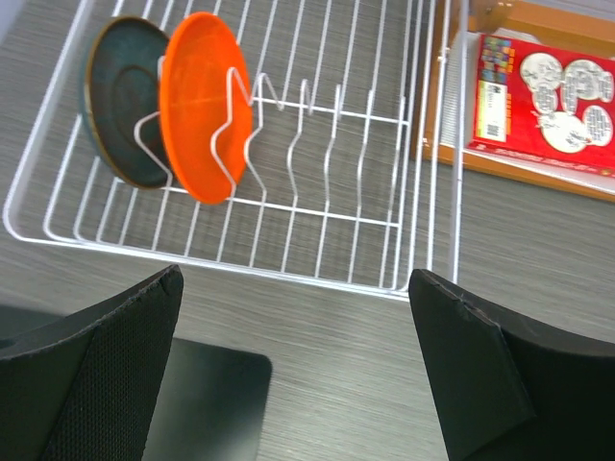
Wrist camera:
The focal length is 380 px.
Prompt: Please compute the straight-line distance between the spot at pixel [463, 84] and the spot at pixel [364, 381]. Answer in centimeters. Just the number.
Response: 29.8

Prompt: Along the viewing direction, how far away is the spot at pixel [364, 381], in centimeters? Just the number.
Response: 34.3

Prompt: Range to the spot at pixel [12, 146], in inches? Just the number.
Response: 14.7

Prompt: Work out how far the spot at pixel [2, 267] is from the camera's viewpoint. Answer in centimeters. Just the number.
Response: 34.6

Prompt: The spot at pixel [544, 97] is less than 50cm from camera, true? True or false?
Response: true

